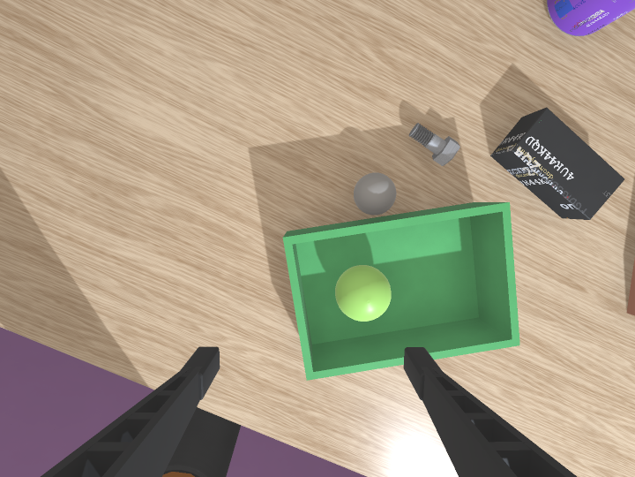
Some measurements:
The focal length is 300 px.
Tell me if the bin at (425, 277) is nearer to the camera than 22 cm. No
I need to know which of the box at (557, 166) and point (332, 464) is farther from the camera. point (332, 464)
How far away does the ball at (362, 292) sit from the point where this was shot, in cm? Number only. 28
